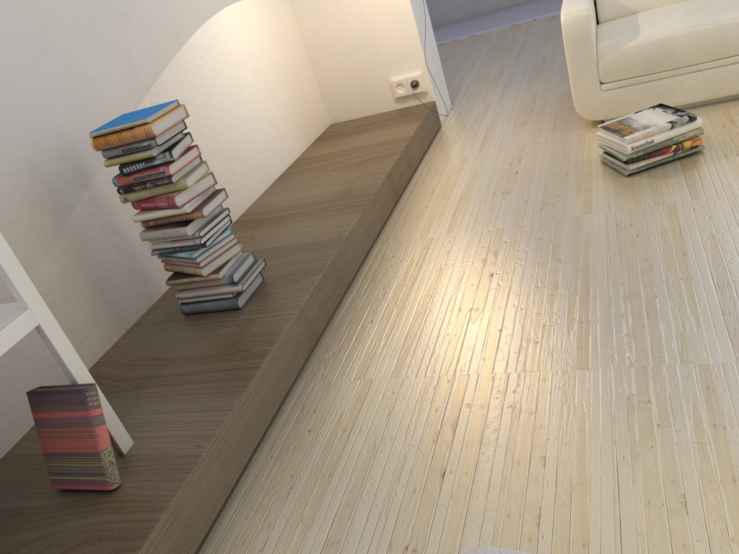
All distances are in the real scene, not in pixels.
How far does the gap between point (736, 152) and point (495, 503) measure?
6.04 ft

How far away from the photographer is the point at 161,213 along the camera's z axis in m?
2.09

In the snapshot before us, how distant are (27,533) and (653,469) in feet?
4.69

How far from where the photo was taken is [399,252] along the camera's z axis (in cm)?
260

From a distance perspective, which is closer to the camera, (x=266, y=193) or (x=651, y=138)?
(x=651, y=138)

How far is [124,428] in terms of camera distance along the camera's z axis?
5.51 ft

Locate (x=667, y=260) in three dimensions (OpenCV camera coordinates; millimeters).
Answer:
(923, -53, 1984)

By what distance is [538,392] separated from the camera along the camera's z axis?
1647mm

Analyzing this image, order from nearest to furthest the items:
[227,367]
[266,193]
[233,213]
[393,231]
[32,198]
[227,367] → [32,198] → [393,231] → [233,213] → [266,193]

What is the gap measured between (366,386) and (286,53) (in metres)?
2.46

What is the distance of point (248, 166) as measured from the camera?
10.5 feet

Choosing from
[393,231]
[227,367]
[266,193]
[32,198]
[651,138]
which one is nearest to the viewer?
[227,367]

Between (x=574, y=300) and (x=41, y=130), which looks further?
(x=41, y=130)

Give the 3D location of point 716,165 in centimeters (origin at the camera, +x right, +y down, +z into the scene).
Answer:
(131, -42, 242)

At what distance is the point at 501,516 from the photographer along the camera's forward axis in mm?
1356

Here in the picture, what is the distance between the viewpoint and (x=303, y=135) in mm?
3773

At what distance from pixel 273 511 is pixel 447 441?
1.51ft

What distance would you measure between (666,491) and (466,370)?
0.64 metres

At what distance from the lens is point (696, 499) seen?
1254 millimetres

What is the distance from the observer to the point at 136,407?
1860 millimetres

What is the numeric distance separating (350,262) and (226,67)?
51.4 inches

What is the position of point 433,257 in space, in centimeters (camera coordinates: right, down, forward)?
(25, -8, 247)

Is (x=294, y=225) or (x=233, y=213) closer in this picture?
(x=294, y=225)
